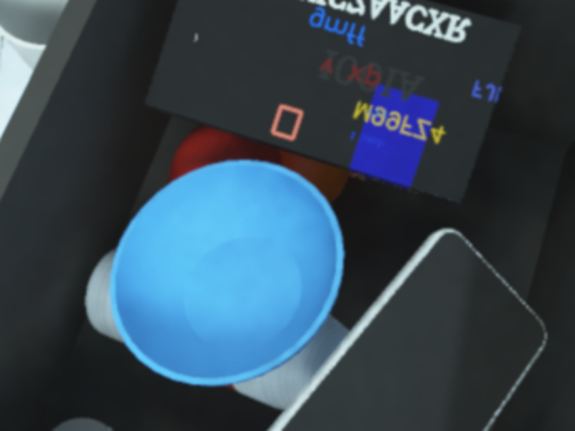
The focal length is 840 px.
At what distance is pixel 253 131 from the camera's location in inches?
17.64

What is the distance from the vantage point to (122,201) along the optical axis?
1.840 ft

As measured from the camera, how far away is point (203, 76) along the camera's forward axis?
450 millimetres

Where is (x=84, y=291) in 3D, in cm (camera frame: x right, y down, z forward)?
(-13.3, 5.0, 54.1)

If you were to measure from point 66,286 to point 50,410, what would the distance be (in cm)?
10.0

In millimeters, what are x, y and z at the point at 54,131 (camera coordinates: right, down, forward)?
(-113, -41, 399)

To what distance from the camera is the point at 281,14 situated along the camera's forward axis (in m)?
0.45

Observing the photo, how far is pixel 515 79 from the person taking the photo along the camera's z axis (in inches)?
21.89

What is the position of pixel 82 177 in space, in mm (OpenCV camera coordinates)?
(-115, -21, 463)

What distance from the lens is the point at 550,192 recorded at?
0.61 m

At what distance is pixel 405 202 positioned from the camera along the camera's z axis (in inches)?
23.67

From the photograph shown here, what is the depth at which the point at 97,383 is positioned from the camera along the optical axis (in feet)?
1.81

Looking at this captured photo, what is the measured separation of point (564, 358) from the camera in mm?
456
